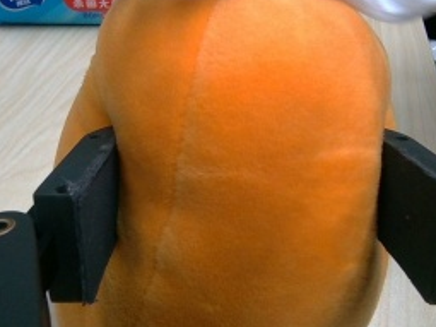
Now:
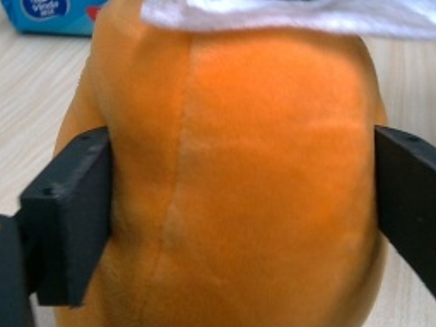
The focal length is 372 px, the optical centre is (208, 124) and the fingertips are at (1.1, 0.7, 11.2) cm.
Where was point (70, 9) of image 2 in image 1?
out of view
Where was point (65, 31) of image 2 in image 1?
[43, 21]
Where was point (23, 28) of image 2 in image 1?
out of view
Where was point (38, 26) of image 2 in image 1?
[15, 17]
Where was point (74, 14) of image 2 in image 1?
[51, 3]
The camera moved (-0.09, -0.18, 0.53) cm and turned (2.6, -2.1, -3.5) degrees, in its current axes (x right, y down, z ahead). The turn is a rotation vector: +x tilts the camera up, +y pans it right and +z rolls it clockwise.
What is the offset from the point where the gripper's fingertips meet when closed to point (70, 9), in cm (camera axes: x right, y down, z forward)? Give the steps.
In image 1: out of view, so can't triangulate
Estimated depth ~ 28.5 cm
Right of the camera = (x - centre x) * depth / focal length = (70 - 208) * 28.5 / 372 = -10.6 cm
Down from the camera = (y - centre y) * depth / focal length = (9 - 124) * 28.5 / 372 = -8.8 cm
Offset = (right, down, depth) - fingertips = (-10.6, -8.8, 28.5) - (1.1, 0.7, 11.2) = (-11.7, -9.5, 17.3) cm
Would closing now pinch that exact spot? no
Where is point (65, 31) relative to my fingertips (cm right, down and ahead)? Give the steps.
In image 1: (43, 21)
Lens distortion: small
With the camera's turn undone = (43, 21) rotated by (-2.6, 2.1, 3.5) degrees = (67, 31)
Parallax in x = 67 - 65 = 2 px, too small to triangulate
Estimated depth ~ 29.8 cm
Right of the camera = (x - centre x) * depth / focal length = (65 - 208) * 29.8 / 372 = -11.5 cm
Down from the camera = (y - centre y) * depth / focal length = (31 - 124) * 29.8 / 372 = -7.5 cm
Offset = (right, down, depth) - fingertips = (-11.5, -7.5, 29.8) - (1.1, 0.7, 11.2) = (-12.6, -8.2, 18.6) cm
Would closing now pinch that exact spot? no
